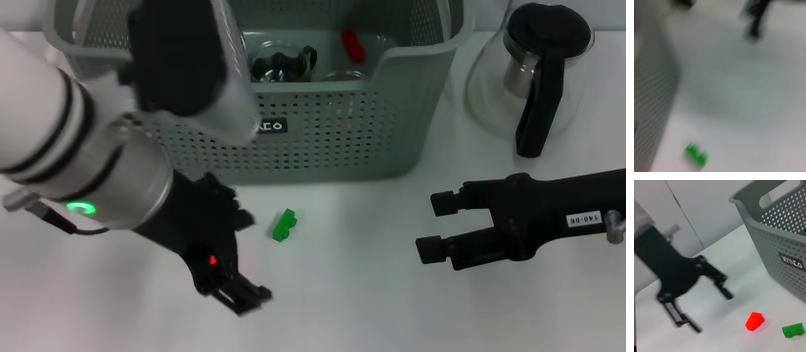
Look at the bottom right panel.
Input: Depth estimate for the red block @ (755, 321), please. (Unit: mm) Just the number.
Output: 390
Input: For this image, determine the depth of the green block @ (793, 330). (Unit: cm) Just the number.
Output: 34.3
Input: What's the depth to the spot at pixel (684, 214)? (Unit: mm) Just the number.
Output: 757
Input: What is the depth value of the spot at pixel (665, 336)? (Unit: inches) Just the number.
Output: 19.4
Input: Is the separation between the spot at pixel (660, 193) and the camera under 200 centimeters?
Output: yes
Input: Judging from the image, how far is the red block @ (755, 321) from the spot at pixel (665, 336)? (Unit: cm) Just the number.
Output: 22.2
